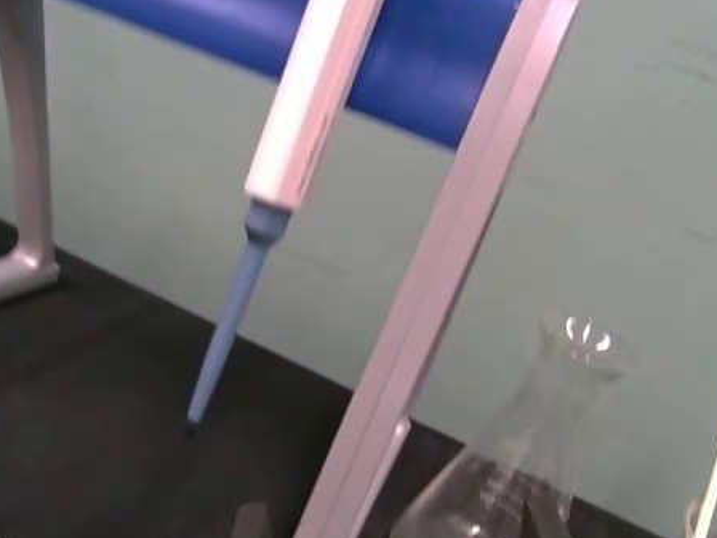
What distance separates the spot at (516, 513) from the camera? In mm, please. Answer: 263 millimeters
In the actual world, the spot at (684, 151) is how far from the spot at (234, 365)? In mm, please. Answer: 442 millimeters
How much greater is the camera distance to the spot at (124, 234) than to the spot at (684, 151)? In mm, please. Answer: 256 millimeters
Distance, the spot at (124, 234) to the spot at (154, 509)? In mm, please. Answer: 592 millimeters
I'm trying to tell which is farther from the camera, the spot at (370, 469) or the spot at (234, 365). Answer: the spot at (234, 365)
I need the actual distance from the spot at (516, 513) to the spot at (370, 469), not the on-screen one. In mm, please. Answer: 65 millimeters
depth of the spot at (511, 226)
In mm, please. Answer: 644 millimeters
What's the z-distance of the spot at (154, 509) from the camera? In mm, please. Answer: 301 millimeters
